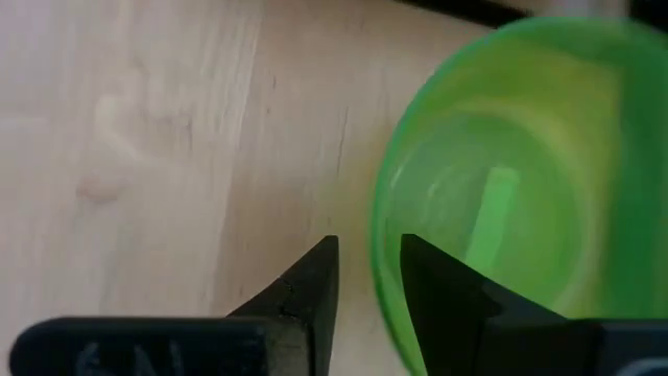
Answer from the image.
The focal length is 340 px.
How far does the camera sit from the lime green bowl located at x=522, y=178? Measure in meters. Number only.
0.133
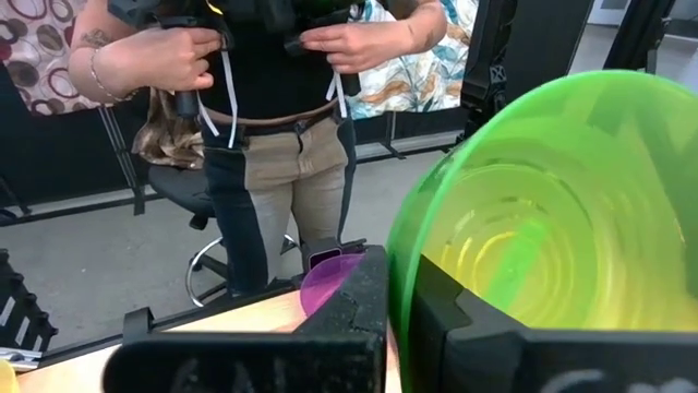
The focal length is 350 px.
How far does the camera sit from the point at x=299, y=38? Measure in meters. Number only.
0.571
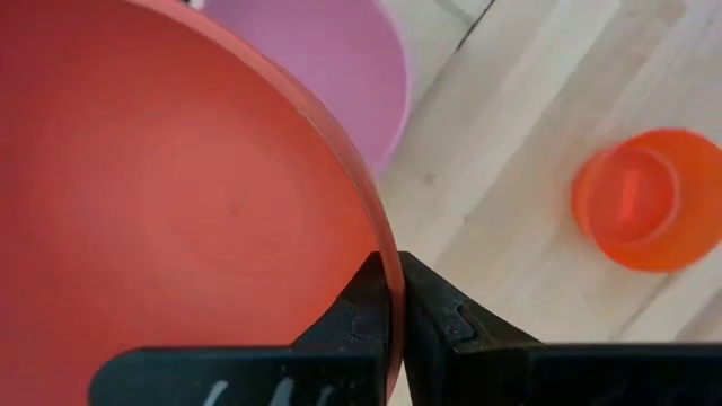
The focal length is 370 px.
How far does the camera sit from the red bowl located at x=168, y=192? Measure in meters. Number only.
0.135
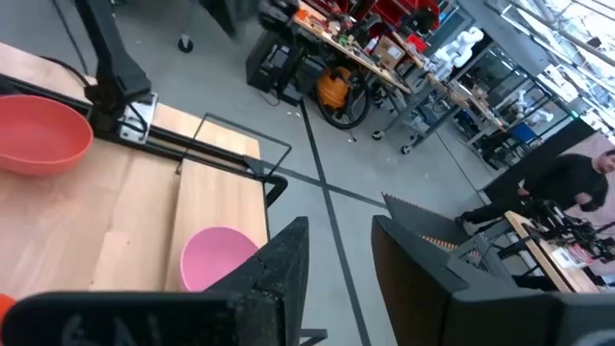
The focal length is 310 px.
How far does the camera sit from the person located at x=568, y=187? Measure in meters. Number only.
2.506
